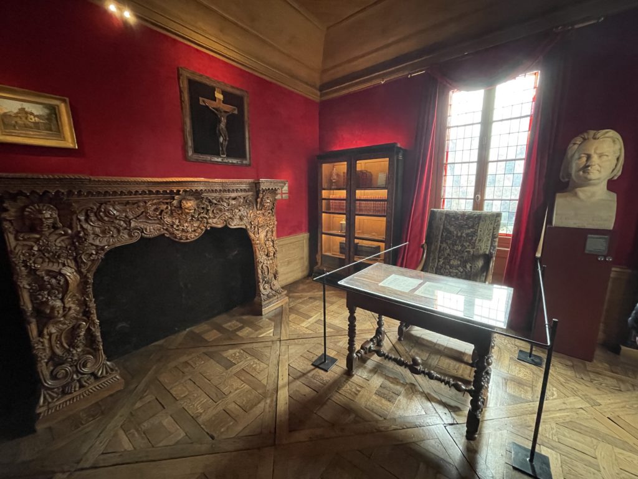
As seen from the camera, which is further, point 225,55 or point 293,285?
point 293,285

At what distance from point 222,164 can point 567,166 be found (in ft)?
11.4

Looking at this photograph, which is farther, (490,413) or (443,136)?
(443,136)

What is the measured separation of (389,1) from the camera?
103 inches

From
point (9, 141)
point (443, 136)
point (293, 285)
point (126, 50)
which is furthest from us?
point (293, 285)

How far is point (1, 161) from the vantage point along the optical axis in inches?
62.8

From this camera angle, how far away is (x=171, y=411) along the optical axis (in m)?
1.67

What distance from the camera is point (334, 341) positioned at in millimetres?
2424

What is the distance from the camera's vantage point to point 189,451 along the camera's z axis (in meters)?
1.41

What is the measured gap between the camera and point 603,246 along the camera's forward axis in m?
1.98

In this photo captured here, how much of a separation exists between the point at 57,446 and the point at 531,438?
2837 mm

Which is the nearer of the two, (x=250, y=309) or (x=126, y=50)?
(x=126, y=50)

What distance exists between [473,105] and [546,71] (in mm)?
648

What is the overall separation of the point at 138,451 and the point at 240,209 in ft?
6.72

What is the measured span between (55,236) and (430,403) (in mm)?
2792

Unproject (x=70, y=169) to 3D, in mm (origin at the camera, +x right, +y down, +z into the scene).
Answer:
(-1902, -531, 1843)

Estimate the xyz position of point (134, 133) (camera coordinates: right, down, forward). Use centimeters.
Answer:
(-164, -94, 214)

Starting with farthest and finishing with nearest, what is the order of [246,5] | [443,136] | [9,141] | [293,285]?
[293,285]
[443,136]
[246,5]
[9,141]

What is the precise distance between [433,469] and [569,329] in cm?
190

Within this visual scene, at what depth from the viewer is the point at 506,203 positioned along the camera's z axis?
273 cm

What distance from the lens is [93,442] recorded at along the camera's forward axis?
1468 mm

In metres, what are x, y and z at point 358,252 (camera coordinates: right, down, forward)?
(0.60, 0.20, 3.67)

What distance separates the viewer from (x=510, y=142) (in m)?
2.64
